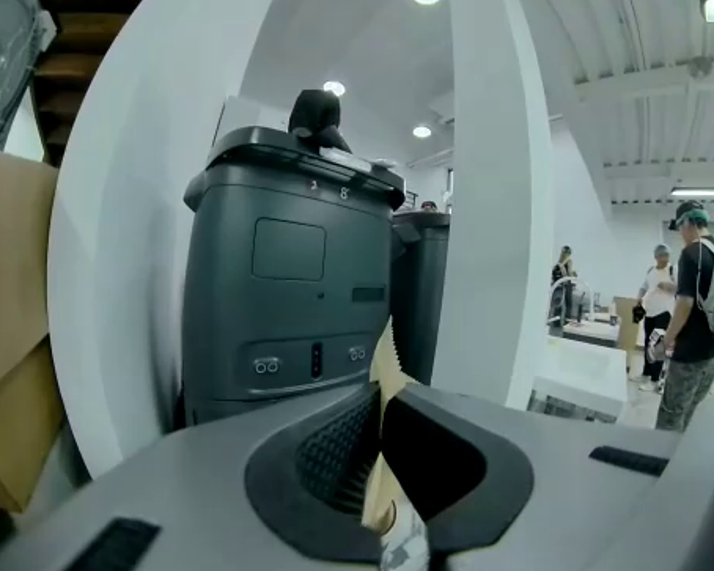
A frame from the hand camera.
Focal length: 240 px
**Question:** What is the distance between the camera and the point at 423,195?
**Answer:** 691.5 cm

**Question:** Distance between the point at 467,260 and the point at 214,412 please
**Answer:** 72.5 cm

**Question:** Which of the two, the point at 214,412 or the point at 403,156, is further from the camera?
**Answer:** The point at 403,156

